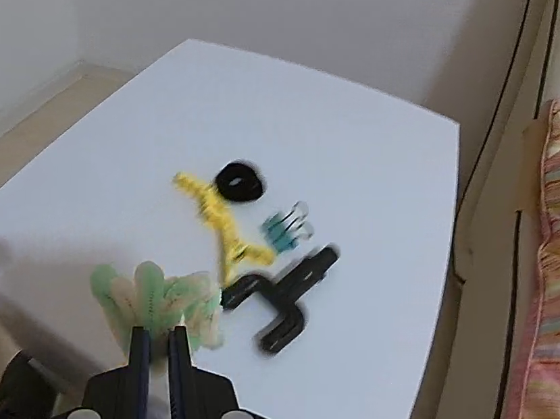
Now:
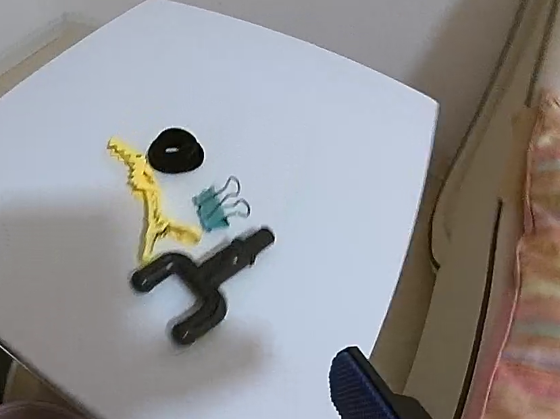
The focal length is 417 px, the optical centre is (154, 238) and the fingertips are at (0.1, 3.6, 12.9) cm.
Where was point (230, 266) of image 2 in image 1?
[303, 282]
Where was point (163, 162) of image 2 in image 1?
[230, 192]
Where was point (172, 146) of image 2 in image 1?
[236, 178]
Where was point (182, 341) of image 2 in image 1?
[270, 351]
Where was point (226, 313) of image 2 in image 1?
[306, 323]
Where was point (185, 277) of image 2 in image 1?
[266, 294]
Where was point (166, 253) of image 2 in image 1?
[246, 274]
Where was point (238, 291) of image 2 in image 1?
[313, 303]
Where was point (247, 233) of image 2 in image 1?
[314, 252]
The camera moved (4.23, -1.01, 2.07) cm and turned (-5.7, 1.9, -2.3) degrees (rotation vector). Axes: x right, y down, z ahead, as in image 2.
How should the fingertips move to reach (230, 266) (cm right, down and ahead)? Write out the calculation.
In image 1: (303, 282)
Lens distortion: too large to triangulate
Depth ~ 22.7 cm
Right of the camera = (x - centre x) * depth / focal length = (230 - 154) * 22.7 / 417 = 4.1 cm
Down from the camera = (y - centre y) * depth / focal length = (266 - 238) * 22.7 / 417 = 1.5 cm
From the fingertips = (right, down, depth) - fingertips = (4.1, 1.5, 22.7) - (0.1, 3.6, 12.9) = (4.0, -2.1, 9.8) cm
Would the fingertips close on that exact spot? no
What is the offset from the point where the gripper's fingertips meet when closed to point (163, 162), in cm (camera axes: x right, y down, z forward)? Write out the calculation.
In image 1: (230, 192)
Lens distortion: small
With the camera's turn undone = (230, 192) rotated by (5.7, -1.9, 2.3) degrees = (220, 153)
Shift in x = 220 - 163 = 57 px
Pixels from centre = 220 - 154 = 66 px
Depth = (focal length * move right - pixels from centre * move ahead) / shift = (417 * 4.23 - 66 * 2.07) / 57 = (1763.91 - 136.62) / 57 = 1627.29 / 57 = 28.5 cm
Right of the camera ~ 0.7 cm
Down from the camera ~ -5.3 cm
From the fingertips = (right, down, depth) - fingertips = (0.7, -5.3, 28.5) - (0.1, 3.6, 12.9) = (0.6, -8.9, 15.6) cm
Would the fingertips close on that exact spot? no
